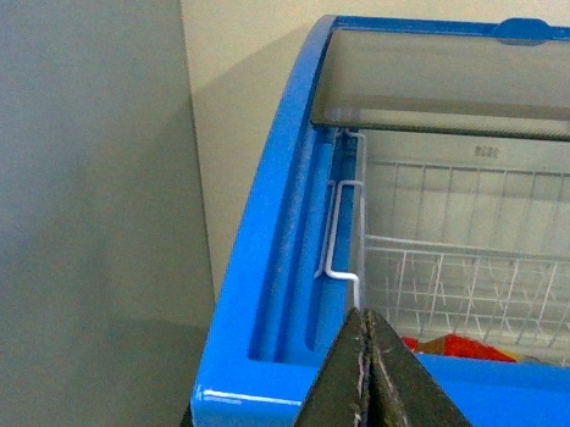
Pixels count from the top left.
In the depth comparison of the spot at [248, 339] and the spot at [259, 177], the closer one is the spot at [248, 339].
In the depth comparison of the spot at [295, 114] and the spot at [533, 182], the closer one is the spot at [295, 114].
In the depth comparison of the spot at [306, 0] and the spot at [315, 198], the closer one is the spot at [315, 198].
The scene depth at the spot at [314, 187] is 350 mm.
The distance from the spot at [315, 198] to the spot at [314, 187] is 13 mm.
